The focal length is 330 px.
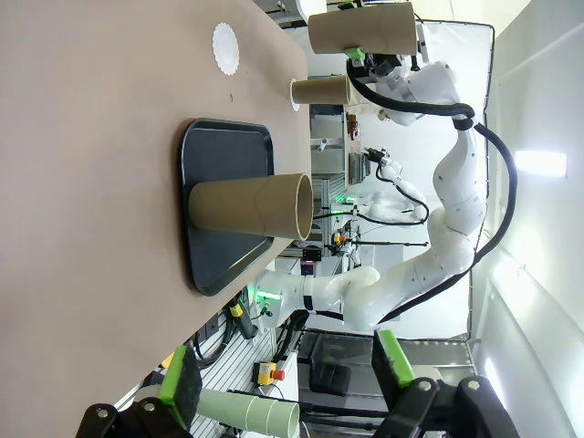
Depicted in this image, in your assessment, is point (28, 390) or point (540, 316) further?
point (540, 316)

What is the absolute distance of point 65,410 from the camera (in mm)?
227

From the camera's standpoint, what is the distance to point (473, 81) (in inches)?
105.00

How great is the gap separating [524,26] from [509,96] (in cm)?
84.0

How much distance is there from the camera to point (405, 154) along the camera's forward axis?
290.6 centimetres

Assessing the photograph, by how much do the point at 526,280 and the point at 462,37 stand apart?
7.889 feet

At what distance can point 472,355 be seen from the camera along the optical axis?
128.10 inches

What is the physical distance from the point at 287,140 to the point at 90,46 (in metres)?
0.72

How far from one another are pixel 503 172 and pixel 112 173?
369.2 centimetres

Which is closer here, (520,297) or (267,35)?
(267,35)

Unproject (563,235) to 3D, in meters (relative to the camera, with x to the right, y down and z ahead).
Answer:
(2.231, 0.078, 2.004)

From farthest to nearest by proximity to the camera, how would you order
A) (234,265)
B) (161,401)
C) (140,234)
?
(234,265)
(140,234)
(161,401)

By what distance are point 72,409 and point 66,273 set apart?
135 millimetres

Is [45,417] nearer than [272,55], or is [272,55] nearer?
[45,417]

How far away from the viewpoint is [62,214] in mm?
245

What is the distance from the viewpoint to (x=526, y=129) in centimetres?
257.5

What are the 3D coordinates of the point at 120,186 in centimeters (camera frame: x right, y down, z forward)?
(-17.5, -4.2, 31.9)

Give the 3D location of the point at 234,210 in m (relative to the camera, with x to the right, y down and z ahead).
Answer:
(-0.064, -0.020, 0.409)

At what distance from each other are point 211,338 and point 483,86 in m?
3.26

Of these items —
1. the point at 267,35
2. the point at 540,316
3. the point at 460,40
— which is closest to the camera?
the point at 267,35

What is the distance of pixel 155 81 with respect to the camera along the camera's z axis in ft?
1.16

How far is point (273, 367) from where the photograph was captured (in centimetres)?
105.6

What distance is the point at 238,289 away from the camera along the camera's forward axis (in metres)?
0.63
